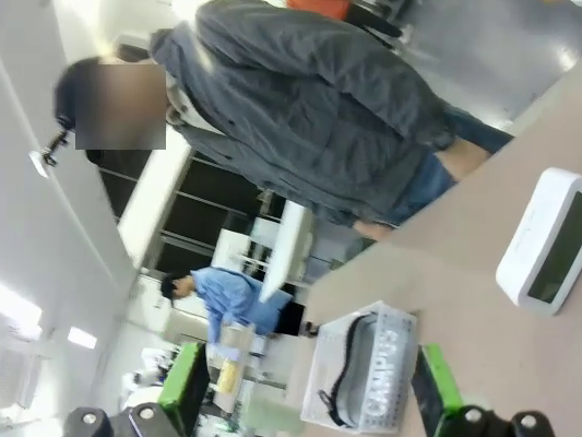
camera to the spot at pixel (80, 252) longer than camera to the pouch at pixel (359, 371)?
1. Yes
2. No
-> 1
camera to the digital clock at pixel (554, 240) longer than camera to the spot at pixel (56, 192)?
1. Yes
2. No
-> 2
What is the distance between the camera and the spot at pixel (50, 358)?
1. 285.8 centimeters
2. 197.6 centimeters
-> 1
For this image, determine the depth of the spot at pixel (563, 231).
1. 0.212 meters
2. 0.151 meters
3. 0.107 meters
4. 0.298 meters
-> 4
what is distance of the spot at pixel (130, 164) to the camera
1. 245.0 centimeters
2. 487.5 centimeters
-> 2
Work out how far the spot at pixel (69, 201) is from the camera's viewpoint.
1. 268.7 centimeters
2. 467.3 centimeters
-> 1
